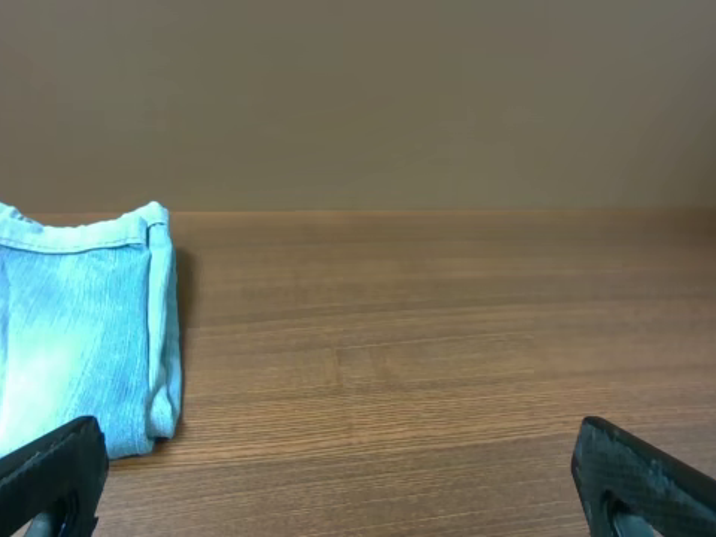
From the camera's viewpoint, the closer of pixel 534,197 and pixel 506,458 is pixel 506,458.
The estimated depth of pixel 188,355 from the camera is 368 mm.
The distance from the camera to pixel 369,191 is 627 mm.
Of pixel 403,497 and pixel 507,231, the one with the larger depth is pixel 507,231.
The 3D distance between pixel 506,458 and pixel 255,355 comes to 193 mm.
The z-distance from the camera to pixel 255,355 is 374 mm.
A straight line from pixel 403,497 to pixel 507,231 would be 413 mm long.
